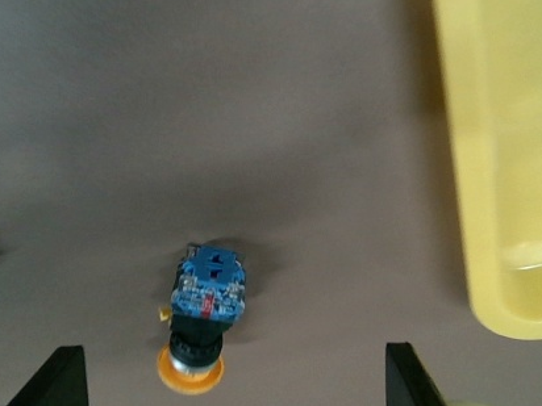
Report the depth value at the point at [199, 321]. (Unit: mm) About 262 millimeters
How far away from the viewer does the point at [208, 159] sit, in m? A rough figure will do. About 0.24 meters
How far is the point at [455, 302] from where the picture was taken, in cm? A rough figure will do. About 30 centimeters
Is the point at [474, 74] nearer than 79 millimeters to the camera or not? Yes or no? No
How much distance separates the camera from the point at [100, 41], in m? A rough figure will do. About 0.21 meters
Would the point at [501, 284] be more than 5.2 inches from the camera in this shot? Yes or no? Yes
